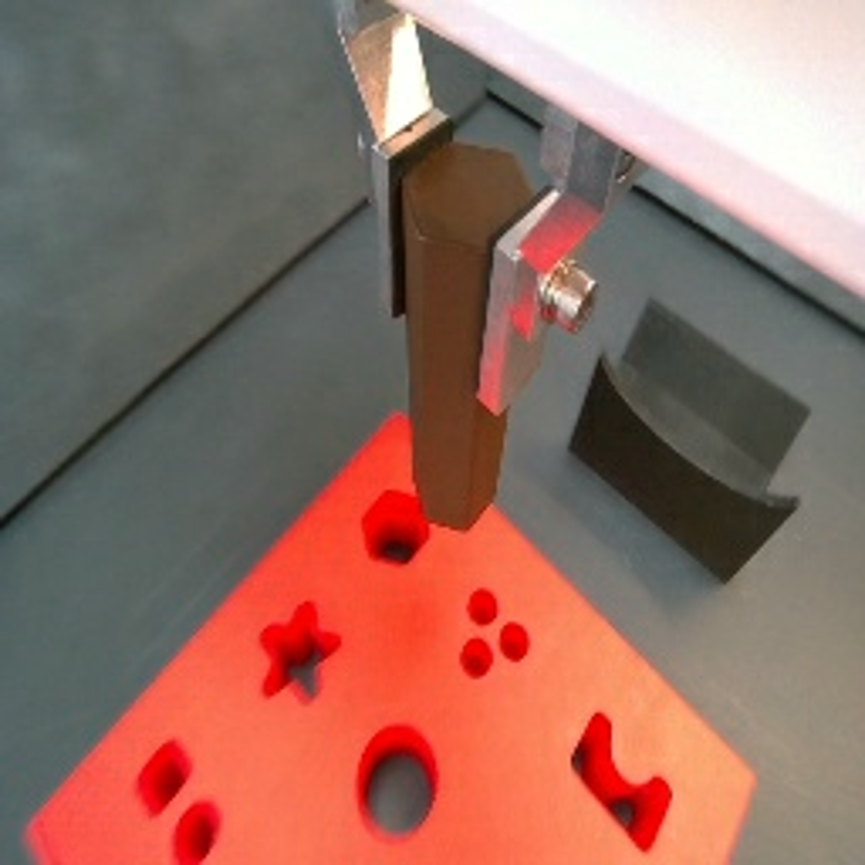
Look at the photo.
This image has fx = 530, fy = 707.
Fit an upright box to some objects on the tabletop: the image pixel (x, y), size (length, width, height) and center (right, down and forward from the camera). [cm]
black curved block: [687, 434], [11.8, 11.0, 6.4], [17.5, -0.8, 35.4] cm

